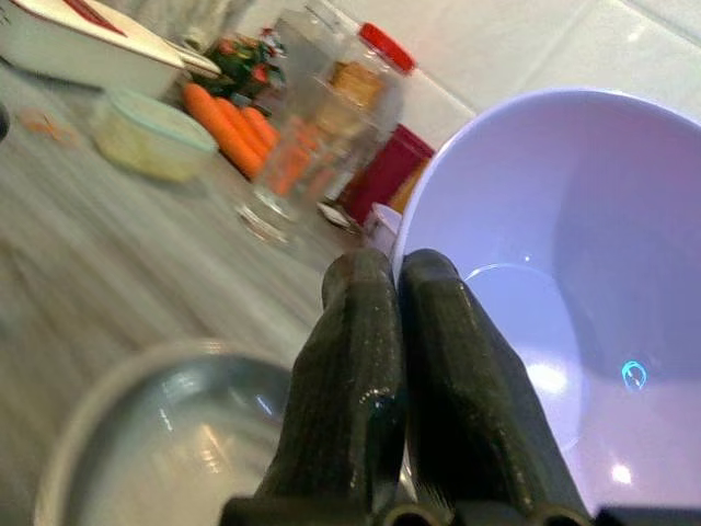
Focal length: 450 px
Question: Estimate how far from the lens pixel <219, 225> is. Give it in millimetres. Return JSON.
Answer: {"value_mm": 392}

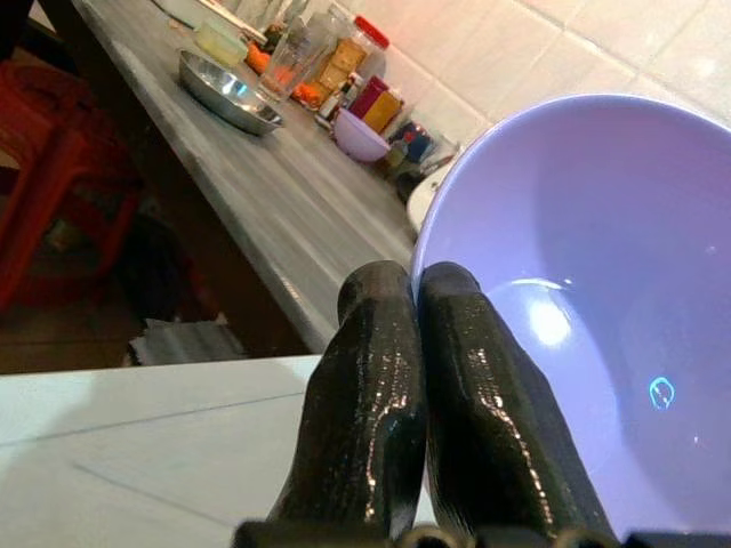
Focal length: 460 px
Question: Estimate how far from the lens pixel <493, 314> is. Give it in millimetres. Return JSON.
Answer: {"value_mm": 74}

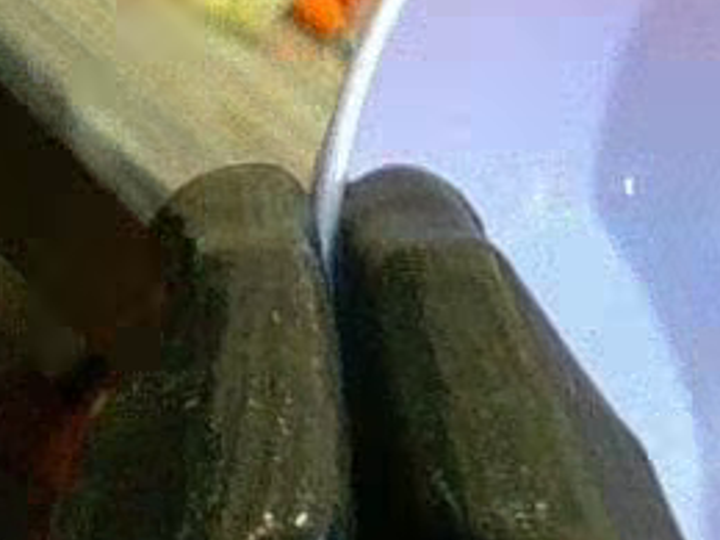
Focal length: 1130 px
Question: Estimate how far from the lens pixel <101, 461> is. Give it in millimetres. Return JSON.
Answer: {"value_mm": 63}

